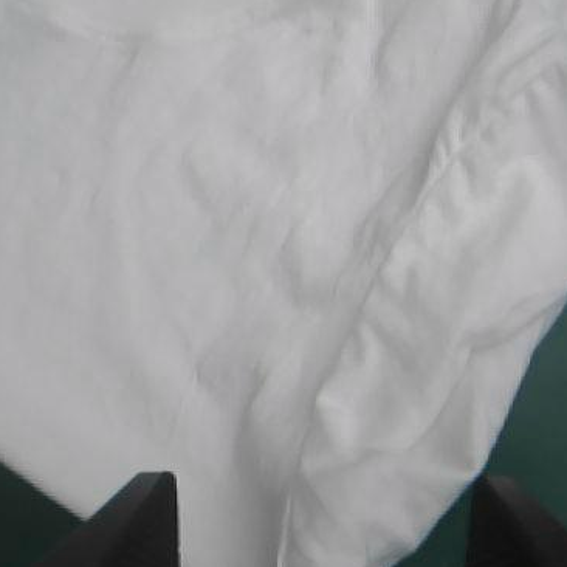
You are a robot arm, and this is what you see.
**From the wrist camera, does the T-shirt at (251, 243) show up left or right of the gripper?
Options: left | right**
left

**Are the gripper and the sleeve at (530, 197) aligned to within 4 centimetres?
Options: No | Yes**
No

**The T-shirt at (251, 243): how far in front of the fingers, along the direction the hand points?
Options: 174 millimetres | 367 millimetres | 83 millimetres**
174 millimetres

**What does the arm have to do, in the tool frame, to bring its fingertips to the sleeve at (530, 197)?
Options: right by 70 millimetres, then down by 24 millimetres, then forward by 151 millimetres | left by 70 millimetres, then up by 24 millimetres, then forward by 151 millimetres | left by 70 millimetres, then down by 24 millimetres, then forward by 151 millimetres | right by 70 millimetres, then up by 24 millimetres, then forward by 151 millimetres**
right by 70 millimetres, then up by 24 millimetres, then forward by 151 millimetres

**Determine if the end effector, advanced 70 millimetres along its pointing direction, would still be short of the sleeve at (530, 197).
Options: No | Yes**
Yes

